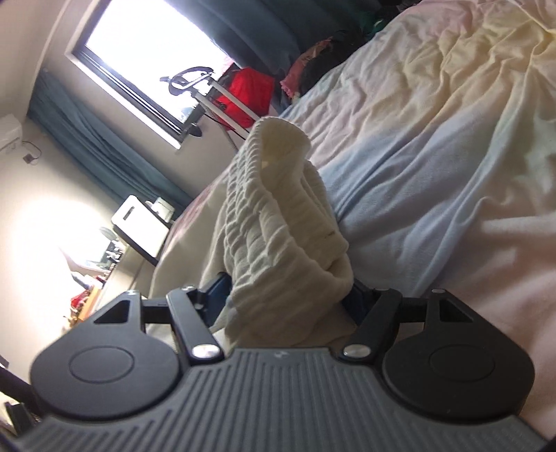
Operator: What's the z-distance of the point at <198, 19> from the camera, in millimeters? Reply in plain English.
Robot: The point at <198, 19> sits 1178mm from the camera.
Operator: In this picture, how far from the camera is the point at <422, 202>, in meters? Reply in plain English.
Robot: Looking through the camera, the point at <422, 202> is about 0.174m away.
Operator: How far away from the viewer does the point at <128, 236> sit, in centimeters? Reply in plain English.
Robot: From where the picture was taken, the point at <128, 236> is about 129.3cm away.
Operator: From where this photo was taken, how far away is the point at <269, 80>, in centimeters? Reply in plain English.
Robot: From where the picture was taken, the point at <269, 80> is about 121.7cm away.
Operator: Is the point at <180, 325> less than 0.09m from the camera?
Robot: Yep.
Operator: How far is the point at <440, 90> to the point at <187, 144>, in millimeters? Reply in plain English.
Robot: Taking depth into account, the point at <440, 90> and the point at <187, 144> are 1821mm apart.
